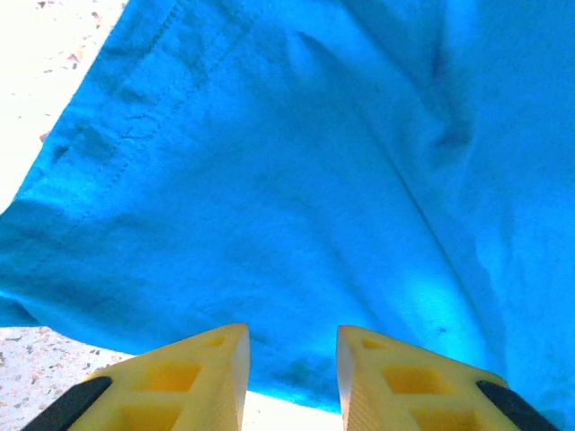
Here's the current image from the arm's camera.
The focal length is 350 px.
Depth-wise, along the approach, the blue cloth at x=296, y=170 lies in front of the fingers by 81 millimetres.
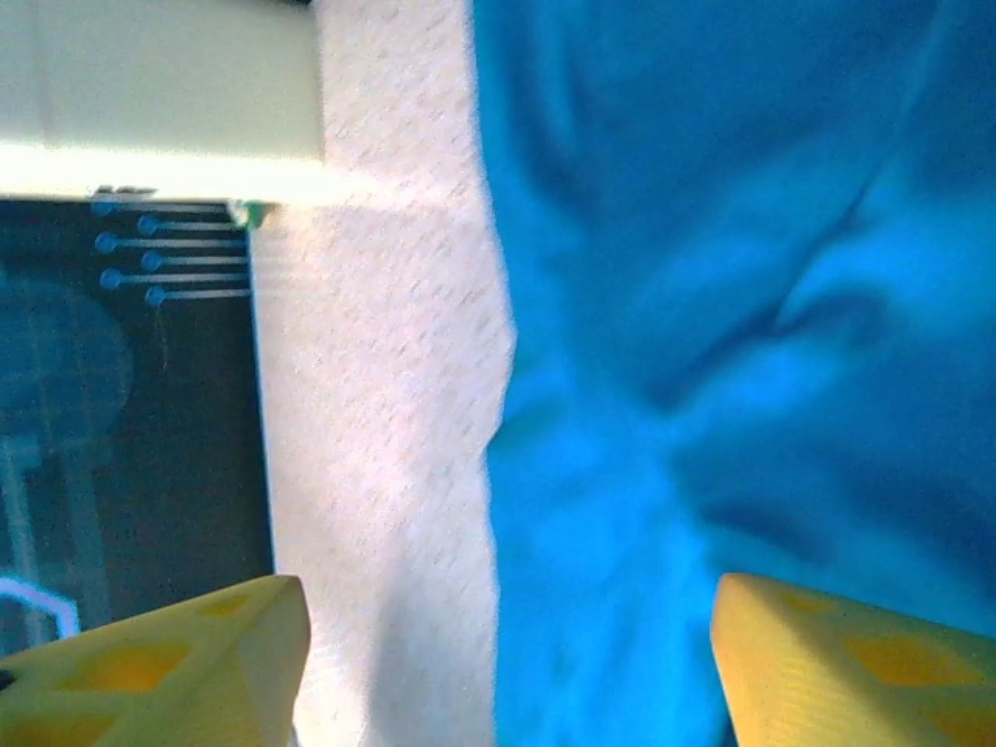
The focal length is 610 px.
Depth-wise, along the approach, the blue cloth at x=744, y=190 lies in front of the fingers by 81 millimetres.
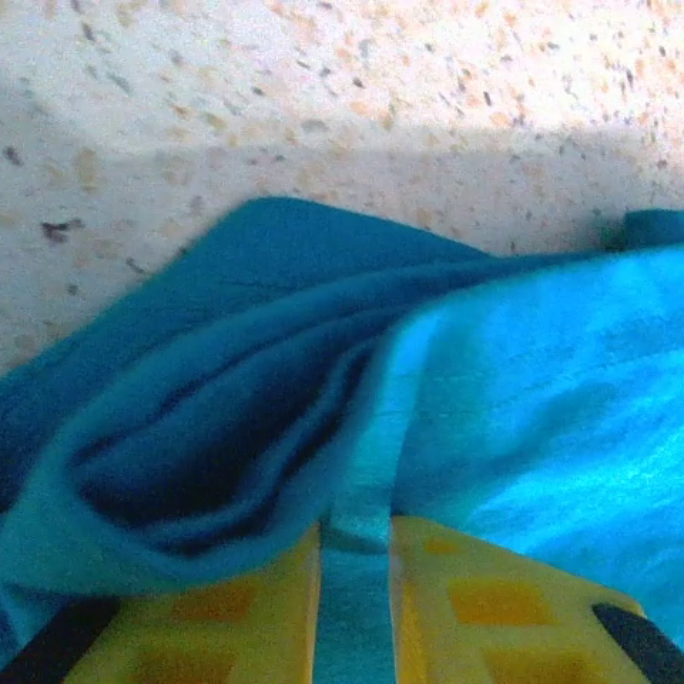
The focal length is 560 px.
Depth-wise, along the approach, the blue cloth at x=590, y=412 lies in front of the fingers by 22 millimetres.
